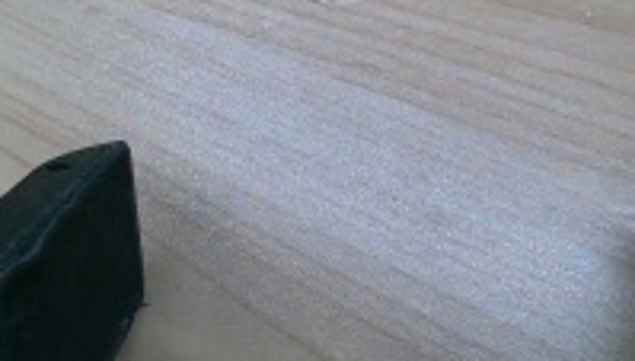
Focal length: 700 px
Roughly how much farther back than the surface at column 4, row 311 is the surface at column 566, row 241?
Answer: Approx. 4.1 cm.
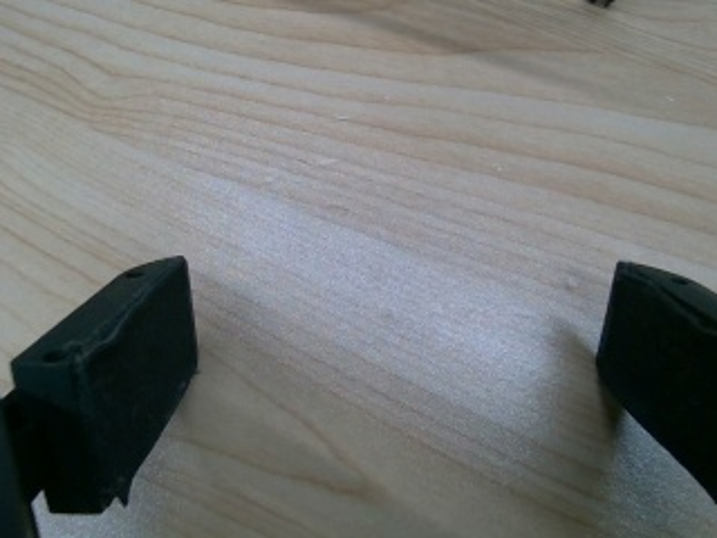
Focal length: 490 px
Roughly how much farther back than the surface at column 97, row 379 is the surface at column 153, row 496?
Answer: Approx. 2.6 cm.
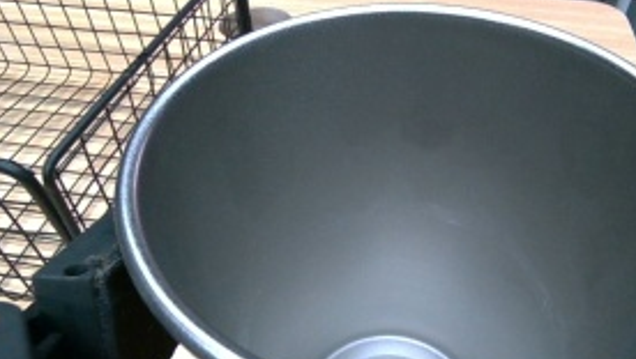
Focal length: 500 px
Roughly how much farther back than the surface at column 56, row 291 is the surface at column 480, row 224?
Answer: Approx. 4.2 cm.
